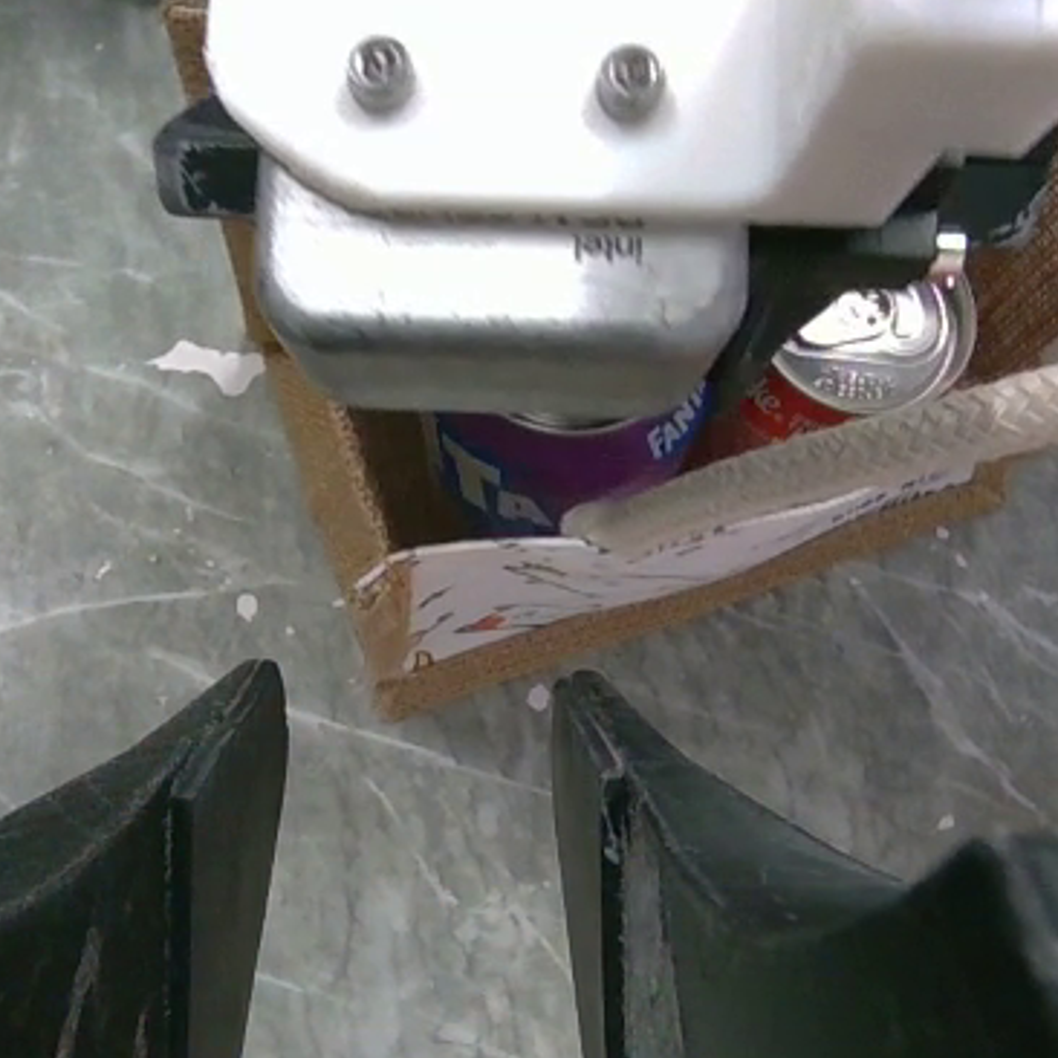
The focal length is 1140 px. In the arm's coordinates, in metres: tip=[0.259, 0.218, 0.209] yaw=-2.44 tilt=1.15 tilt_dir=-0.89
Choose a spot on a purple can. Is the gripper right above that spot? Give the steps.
Purple can: pixel (513, 472)
Where the gripper would land: (421, 786)
Error right in the image ≈ 0.017 m
Error up in the image ≈ 0.055 m
Image right, in the arm's axes = (cos(yaw), sin(yaw)) = (cos(-2.44), sin(-2.44)) = (-0.764, -0.645)
Image up, in the arm's axes = (-sin(yaw), cos(yaw)) = (0.645, -0.764)
Move = error right · image right + error up · image up = 0.017 · (-0.764, -0.645) + 0.055 · (0.645, -0.764) = (0.022, -0.053) m
Goal = tip + move = (0.259, 0.218) + (0.022, -0.053) = (0.281, 0.165) m
Distance to move = √(0.022² + (-0.053)²) = 0.057 m
Lined up (within 0.02 m)? 0.057 ≥ 0.02, so no
